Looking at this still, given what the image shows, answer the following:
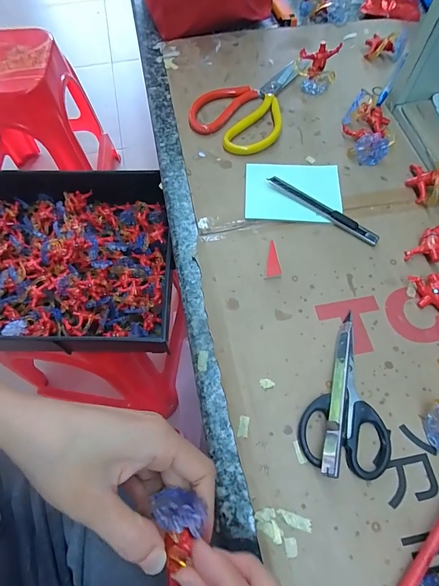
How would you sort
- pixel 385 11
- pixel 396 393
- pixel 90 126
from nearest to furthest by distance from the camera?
pixel 396 393 → pixel 385 11 → pixel 90 126

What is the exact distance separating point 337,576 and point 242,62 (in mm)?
559

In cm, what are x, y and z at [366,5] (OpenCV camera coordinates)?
(23.0, -44.9, 53.0)

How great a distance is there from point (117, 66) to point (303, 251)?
1.966 metres

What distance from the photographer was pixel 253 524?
0.241 metres

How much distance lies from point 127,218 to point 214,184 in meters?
0.309

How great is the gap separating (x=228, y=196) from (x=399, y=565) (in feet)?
1.086

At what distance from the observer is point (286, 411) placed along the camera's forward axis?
26.9 centimetres

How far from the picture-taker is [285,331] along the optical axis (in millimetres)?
298

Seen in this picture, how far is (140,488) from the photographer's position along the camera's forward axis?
226 millimetres

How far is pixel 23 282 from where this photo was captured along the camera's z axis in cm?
55.4

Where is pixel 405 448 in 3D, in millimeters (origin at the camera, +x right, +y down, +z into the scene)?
(142, 119, 259)

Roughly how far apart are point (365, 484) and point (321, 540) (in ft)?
0.163

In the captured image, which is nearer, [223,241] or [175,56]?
[223,241]

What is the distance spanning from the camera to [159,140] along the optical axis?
0.411 meters

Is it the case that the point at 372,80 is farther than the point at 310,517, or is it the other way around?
the point at 372,80

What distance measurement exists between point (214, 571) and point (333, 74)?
517mm

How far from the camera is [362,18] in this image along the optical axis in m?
0.537

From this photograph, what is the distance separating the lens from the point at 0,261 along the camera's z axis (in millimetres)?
577

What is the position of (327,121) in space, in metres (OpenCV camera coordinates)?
(0.133, -0.210, 0.417)

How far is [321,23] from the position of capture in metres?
0.523

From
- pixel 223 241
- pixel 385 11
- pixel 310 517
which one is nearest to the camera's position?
pixel 310 517
